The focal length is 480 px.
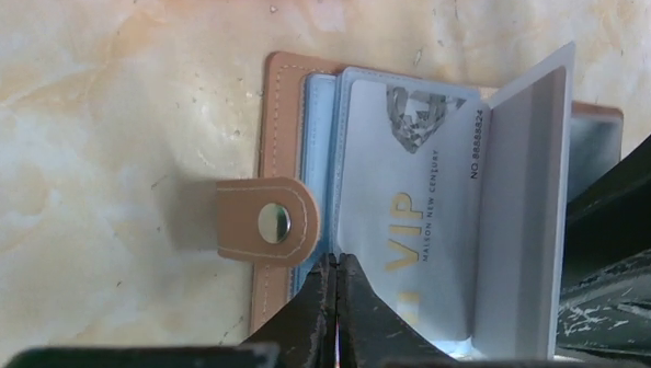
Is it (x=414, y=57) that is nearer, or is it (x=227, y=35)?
(x=227, y=35)

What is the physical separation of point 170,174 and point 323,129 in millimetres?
51

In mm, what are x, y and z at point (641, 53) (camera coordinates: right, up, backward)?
(176, 73, -259)

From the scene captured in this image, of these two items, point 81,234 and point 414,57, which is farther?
point 414,57

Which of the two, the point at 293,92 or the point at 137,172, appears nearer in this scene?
the point at 137,172

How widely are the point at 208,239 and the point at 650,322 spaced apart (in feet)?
0.45

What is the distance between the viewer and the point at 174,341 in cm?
14.1

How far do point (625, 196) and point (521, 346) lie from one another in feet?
0.20

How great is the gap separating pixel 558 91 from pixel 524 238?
0.149 feet

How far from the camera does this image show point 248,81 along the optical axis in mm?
147

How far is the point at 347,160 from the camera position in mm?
162

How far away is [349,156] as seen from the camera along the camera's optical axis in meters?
0.16

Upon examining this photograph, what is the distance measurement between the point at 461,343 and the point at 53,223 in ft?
0.45

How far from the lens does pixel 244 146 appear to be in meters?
0.15

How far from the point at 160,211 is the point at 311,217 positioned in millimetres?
47

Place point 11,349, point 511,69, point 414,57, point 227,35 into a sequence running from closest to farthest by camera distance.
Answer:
point 11,349, point 227,35, point 414,57, point 511,69

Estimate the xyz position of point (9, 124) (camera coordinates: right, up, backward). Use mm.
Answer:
(-77, 14, -117)

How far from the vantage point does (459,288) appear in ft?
0.56

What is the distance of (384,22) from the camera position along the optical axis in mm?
170

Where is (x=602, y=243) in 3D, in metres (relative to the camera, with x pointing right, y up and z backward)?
(0.096, -0.021, -0.159)

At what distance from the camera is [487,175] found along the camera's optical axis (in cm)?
17.1

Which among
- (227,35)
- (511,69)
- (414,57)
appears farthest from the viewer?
(511,69)

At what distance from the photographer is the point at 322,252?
159 mm
